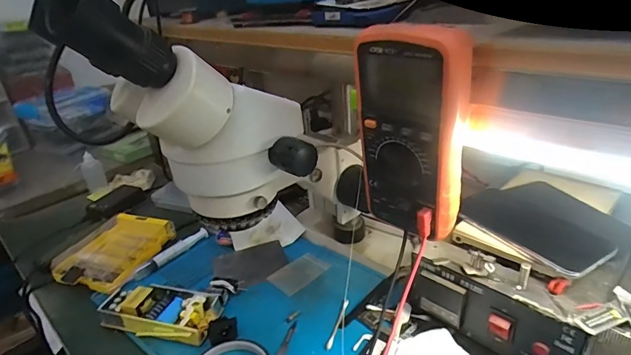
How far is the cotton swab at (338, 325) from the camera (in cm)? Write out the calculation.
Edges: (348, 300), (328, 350)
Actual size ≈ 6.1 cm
Apparent size = √((348 − 328)² + (350 − 300)²) = 54 px
Focal length ≈ 400 px
Depth = focal length × actual size ÷ apparent size = 400 × 6.1 ÷ 54 = 45.2 cm
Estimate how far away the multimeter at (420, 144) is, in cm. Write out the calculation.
Edges: (425, 24), (412, 234)
Actual size ≈ 17.8 cm
Apparent size = √((425 − 412)² + (234 − 24)²) = 210 px
Depth = focal length × actual size ÷ apparent size = 400 × 17.8 ÷ 210 = 33.9 cm
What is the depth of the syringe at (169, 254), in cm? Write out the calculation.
Edges: (131, 279), (206, 230)
Actual size ≈ 13.0 cm
Apparent size = √((206 − 131)² + (279 − 230)²) = 90 px
Depth = focal length × actual size ÷ apparent size = 400 × 13.0 ÷ 90 = 57.8 cm
